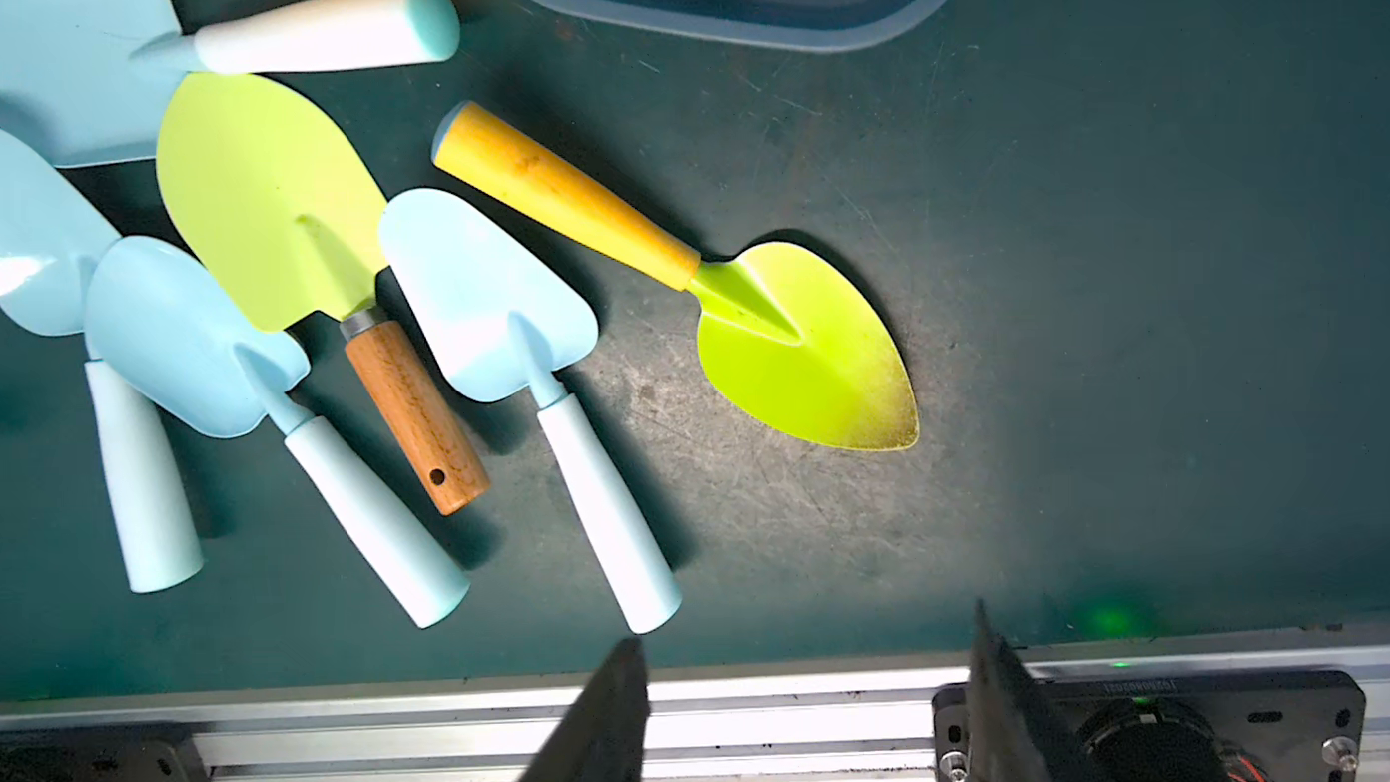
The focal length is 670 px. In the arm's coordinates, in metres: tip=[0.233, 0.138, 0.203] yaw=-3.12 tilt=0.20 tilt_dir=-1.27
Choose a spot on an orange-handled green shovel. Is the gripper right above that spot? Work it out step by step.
Orange-handled green shovel: pixel (791, 337)
Spot straight below the gripper: (835, 308)
Offset right in the image ≈ -0.018 m
Offset up in the image ≈ -0.012 m
Image right, in the arm's axes = (cos(yaw), sin(yaw)) = (cos(-3.12), sin(-3.12)) = (-1.000, -0.022)
Image up, in the arm's axes = (-sin(yaw), cos(yaw)) = (0.022, -1.000)
Move = offset right × image right + offset up × image up = -0.018 × (-1.000, -0.022) + (-0.012) × (0.022, -1.000) = (0.018, 0.012) m
Goal = tip + move = (0.233, 0.138) + (0.018, 0.012) = (0.251, 0.150) m
Length of the move = √(0.018² + 0.012²) = 0.022 m
Lined up (within 0.02 m)? 0.022 ≥ 0.02, so no
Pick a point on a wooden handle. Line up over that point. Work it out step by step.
Wooden handle: pixel (485, 150)
Spot straight below the gripper: (835, 308)
Offset right in the image ≈ -0.125 m
Offset up in the image ≈ 0.061 m
Image right, in the arm's axes = (cos(yaw), sin(yaw)) = (cos(-3.12), sin(-3.12)) = (-1.000, -0.022)
Image up, in the arm's axes = (-sin(yaw), cos(yaw)) = (0.022, -1.000)
Move = offset right × image right + offset up × image up = -0.125 × (-1.000, -0.022) + 0.061 × (0.022, -1.000) = (0.126, -0.058) m
Goal = tip + move = (0.233, 0.138) + (0.126, -0.058) = (0.359, 0.080) m
Length of the move = √(0.126² + (-0.058)²) = 0.139 m
Lined up to begin with (within 0.02 m)? 0.139 ≥ 0.02, so no
